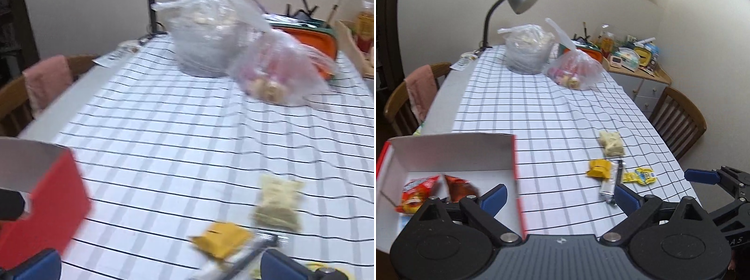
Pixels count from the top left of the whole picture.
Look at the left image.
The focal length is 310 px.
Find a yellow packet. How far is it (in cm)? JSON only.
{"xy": [221, 238], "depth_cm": 34.7}
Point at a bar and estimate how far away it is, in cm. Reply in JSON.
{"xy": [228, 277], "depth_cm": 31.1}
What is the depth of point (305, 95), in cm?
58.2
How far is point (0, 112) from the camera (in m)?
0.803
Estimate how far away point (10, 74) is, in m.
3.095
